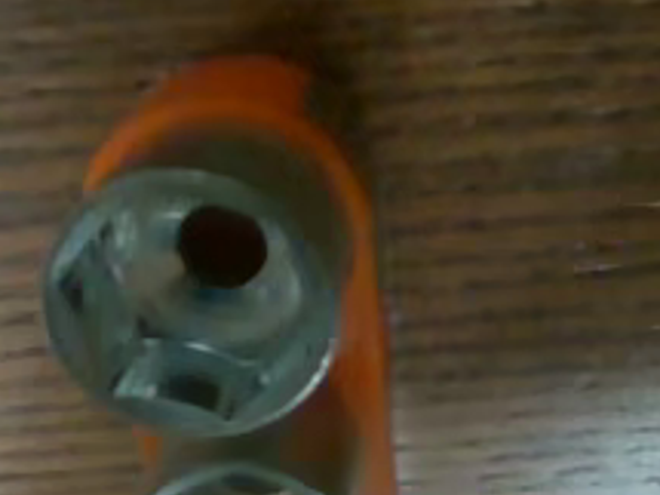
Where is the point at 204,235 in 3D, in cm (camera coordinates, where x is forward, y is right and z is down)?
(6.0, -0.7, -0.1)

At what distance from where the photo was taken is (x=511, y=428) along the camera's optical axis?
0.266 ft

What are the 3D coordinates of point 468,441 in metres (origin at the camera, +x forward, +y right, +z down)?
(0.082, 0.012, 0.016)

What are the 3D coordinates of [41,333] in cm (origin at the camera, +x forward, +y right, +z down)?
(8.2, -2.2, 0.7)

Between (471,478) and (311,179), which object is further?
(471,478)

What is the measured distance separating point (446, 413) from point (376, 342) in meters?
0.013

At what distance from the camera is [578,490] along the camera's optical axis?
0.272ft

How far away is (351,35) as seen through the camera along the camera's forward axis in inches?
2.74

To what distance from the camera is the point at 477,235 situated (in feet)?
0.244

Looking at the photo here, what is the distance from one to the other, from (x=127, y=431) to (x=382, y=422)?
23mm

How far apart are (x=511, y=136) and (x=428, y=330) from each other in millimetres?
17

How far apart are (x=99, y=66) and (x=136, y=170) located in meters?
0.022

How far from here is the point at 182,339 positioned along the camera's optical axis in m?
0.059

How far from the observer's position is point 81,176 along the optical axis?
7.6 cm

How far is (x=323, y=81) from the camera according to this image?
0.070m

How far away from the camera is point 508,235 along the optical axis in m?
0.074

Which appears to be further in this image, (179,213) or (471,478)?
(471,478)

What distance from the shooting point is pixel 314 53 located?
7.0cm
